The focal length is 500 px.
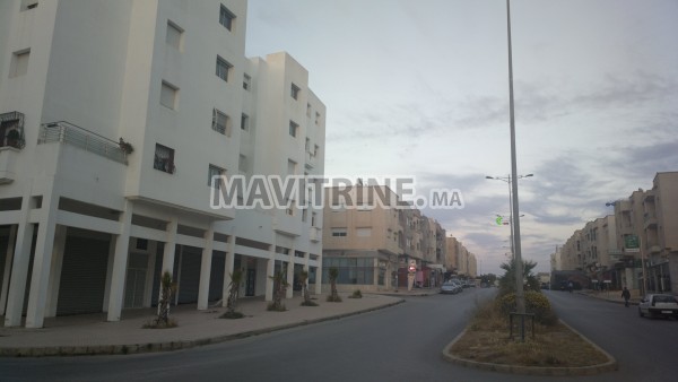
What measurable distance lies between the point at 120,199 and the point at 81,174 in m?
2.23

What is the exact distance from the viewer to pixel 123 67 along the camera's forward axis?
906 inches

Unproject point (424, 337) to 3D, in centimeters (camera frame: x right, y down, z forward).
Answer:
(292, 500, 1709)

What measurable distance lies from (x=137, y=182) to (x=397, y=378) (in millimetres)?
15473

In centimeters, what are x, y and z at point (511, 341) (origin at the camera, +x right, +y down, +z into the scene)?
(460, 403, 1336)

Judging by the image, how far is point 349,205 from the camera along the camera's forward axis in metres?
64.3

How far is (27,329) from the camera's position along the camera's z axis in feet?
54.3

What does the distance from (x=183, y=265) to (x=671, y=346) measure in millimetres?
25320

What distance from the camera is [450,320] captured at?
24047mm

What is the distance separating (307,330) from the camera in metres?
19.3

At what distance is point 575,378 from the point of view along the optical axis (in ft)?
33.0

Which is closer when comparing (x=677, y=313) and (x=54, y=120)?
(x=54, y=120)

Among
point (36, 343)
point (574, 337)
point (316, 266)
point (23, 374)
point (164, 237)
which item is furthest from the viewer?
point (316, 266)

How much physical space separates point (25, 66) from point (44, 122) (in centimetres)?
320

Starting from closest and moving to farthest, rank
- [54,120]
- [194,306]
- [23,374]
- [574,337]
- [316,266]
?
[23,374]
[574,337]
[54,120]
[194,306]
[316,266]

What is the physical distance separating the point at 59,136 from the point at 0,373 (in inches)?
447

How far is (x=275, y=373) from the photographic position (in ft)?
32.6

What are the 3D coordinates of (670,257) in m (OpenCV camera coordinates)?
(34.17, 6.81, 51.50)

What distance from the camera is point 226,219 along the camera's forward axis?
2820cm

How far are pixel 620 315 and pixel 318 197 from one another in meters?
26.3

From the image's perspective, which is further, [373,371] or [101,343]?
[101,343]

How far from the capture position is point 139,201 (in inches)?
866

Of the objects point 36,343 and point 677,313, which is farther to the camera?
point 677,313
